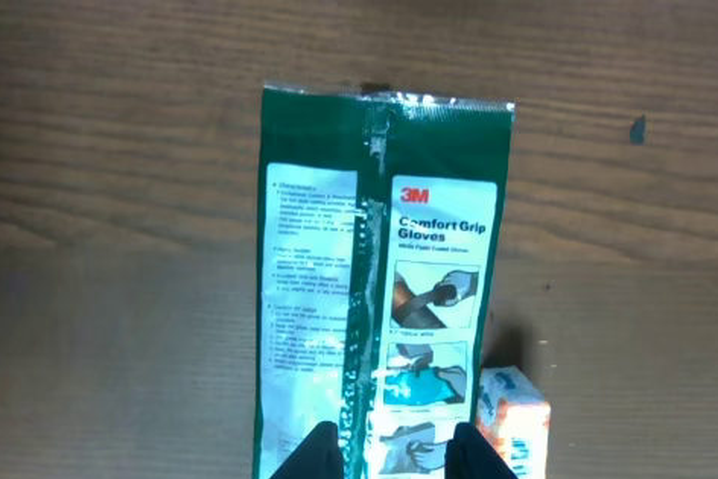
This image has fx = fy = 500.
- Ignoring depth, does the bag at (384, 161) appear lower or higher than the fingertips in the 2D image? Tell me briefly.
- The bag at (384, 161) is higher in the 2D image.
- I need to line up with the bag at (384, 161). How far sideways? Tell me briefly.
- 0.1 inches left, approximately.
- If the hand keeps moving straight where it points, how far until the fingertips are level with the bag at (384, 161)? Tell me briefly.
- About 8.1 inches, forward only.
